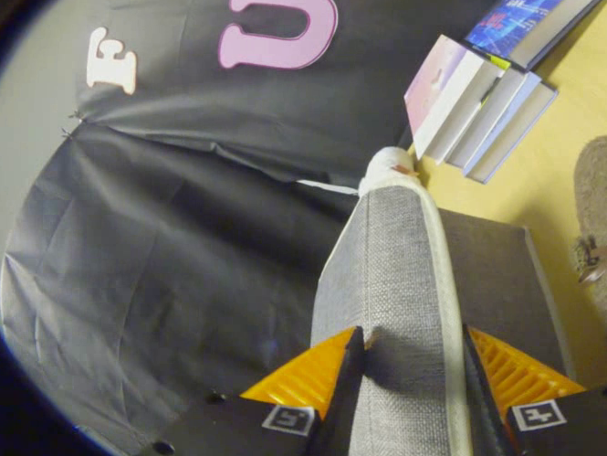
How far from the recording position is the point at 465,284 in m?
0.18

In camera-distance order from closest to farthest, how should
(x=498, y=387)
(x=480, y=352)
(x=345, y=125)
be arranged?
(x=498, y=387)
(x=480, y=352)
(x=345, y=125)

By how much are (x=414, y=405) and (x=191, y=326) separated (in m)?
0.70

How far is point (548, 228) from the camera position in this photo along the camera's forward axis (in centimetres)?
21.7

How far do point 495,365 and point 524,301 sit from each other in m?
0.14

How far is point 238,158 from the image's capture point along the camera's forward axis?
95.5 cm

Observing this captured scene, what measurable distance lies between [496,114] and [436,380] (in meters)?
0.33

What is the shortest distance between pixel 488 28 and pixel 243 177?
31.41 inches

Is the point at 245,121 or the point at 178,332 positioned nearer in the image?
the point at 178,332

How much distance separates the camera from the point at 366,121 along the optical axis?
0.80 m

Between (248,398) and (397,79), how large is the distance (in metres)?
0.82

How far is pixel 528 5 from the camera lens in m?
0.20

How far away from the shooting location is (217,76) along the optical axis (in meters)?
0.77

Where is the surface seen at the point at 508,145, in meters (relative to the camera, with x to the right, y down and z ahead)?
(0.239, -0.117, 0.285)

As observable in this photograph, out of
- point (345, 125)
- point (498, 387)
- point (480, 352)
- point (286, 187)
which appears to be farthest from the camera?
point (286, 187)

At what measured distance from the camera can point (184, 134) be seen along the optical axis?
94.2cm

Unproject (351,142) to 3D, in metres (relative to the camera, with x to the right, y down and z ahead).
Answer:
(0.134, -0.296, 0.866)

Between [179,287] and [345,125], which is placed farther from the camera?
[345,125]

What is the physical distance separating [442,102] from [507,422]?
37.9 centimetres

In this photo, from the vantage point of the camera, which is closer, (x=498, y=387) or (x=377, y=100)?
(x=498, y=387)

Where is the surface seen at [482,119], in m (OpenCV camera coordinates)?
(0.198, -0.149, 0.281)

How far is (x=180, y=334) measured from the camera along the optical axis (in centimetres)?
67.0

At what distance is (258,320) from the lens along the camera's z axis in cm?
70.9
